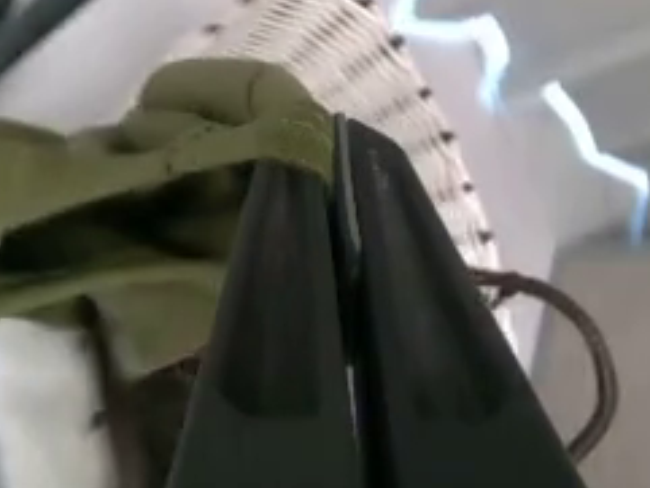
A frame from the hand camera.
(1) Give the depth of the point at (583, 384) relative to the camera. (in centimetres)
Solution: roughly 124.2 centimetres
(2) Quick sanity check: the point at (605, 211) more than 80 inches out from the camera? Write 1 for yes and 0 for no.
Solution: 0
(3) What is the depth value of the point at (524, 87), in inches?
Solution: roughly 51.7 inches
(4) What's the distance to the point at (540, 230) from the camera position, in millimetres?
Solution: roughly 1345 millimetres
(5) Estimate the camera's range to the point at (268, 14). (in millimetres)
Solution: roughly 580 millimetres
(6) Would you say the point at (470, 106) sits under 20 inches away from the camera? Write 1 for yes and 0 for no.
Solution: 0
